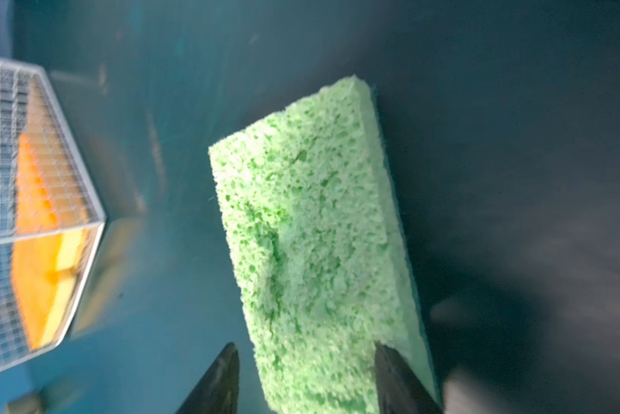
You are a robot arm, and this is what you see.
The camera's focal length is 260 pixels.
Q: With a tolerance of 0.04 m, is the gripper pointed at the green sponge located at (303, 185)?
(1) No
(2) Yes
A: 1
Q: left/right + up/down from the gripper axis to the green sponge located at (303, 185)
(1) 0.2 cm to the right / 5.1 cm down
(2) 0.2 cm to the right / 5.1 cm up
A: 2
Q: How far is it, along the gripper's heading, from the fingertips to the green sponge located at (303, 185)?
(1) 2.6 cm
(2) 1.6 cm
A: 1
